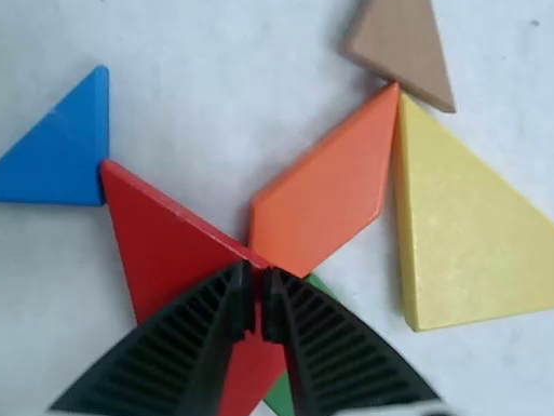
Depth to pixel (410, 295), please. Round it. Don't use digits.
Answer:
Five inches.
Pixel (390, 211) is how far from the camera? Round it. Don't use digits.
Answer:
Five inches.
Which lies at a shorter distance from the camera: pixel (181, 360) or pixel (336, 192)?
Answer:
Pixel (181, 360).
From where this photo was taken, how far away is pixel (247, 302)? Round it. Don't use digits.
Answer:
Five inches.
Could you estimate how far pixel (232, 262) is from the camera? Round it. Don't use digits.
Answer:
Five inches.
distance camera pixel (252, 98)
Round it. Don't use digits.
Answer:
Five inches.
